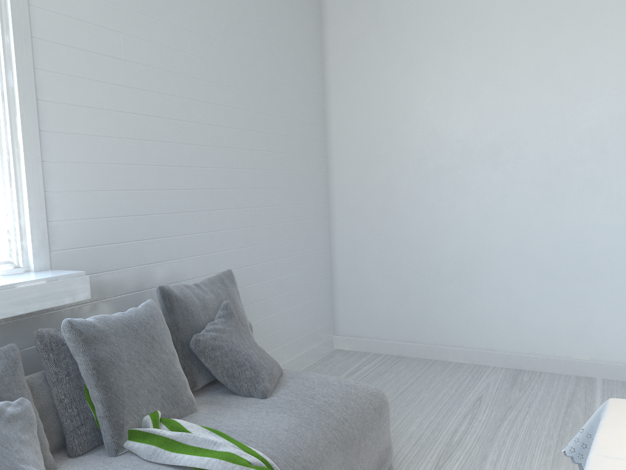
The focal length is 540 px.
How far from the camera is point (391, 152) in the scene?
4964 millimetres

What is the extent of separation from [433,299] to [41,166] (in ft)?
11.3

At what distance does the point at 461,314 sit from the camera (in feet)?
15.8

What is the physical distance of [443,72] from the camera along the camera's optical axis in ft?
15.3

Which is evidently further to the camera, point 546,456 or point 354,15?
point 354,15

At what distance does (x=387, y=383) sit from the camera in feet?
14.4

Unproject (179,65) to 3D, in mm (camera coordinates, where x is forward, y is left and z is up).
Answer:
(3489, 860, 1151)

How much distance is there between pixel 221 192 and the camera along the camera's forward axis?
12.7 ft

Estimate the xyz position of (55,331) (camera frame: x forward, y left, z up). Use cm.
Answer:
(232, 110, -37)

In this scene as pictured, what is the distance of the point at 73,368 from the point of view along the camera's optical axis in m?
2.28

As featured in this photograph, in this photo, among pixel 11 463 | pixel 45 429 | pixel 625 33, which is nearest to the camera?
pixel 11 463

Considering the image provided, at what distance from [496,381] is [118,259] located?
3.01 m

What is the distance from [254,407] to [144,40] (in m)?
2.22

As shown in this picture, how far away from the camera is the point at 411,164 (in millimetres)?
4884

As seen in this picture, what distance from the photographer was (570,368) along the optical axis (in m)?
4.39

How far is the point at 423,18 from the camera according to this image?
470 centimetres

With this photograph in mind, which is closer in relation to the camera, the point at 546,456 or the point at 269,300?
the point at 546,456

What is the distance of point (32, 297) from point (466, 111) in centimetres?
365

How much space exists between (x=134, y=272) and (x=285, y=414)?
1.28 meters

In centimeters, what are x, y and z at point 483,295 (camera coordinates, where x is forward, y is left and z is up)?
(469, -148, -44)

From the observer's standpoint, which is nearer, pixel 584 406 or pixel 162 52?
pixel 162 52

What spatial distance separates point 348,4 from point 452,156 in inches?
68.2

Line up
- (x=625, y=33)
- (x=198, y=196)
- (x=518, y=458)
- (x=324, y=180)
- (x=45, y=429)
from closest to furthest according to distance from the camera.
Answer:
(x=45, y=429), (x=518, y=458), (x=198, y=196), (x=625, y=33), (x=324, y=180)
